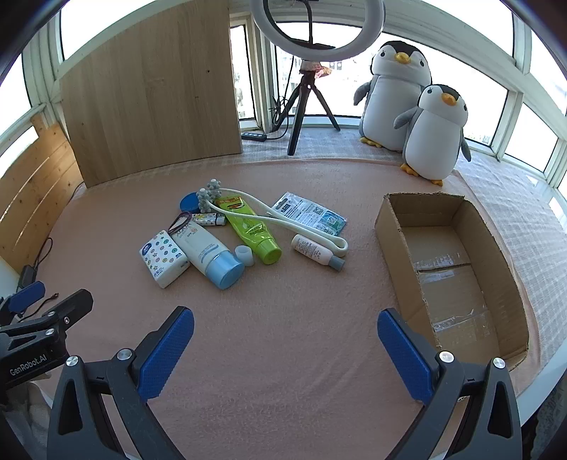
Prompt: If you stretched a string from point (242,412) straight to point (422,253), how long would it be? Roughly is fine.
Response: ~31 cm

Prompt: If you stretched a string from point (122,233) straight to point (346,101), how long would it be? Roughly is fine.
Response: ~63 cm

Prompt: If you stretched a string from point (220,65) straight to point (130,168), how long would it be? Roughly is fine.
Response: ~36 cm

